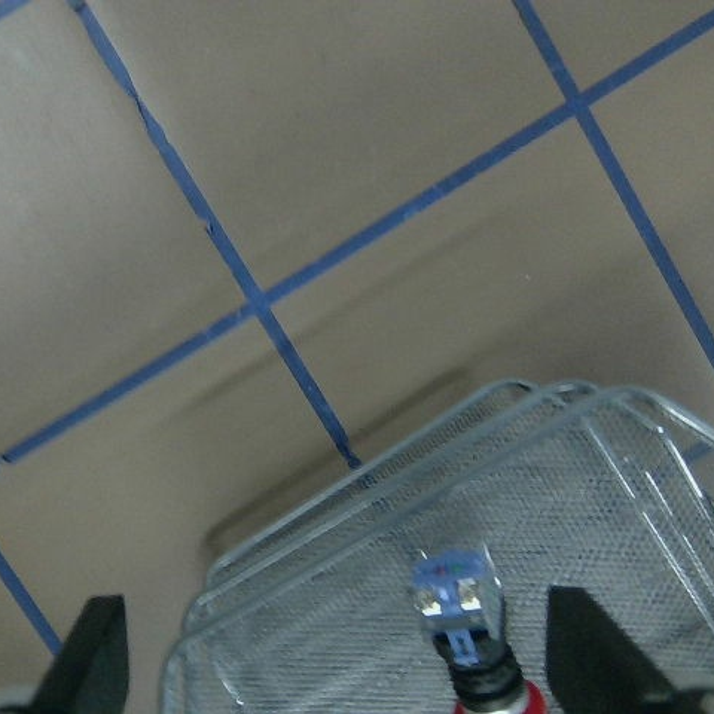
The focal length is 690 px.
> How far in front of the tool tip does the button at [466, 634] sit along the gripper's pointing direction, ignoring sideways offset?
The button at [466, 634] is 17 cm ahead.
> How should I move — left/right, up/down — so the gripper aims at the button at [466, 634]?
Approximately 8 cm to the right and 9 cm down.
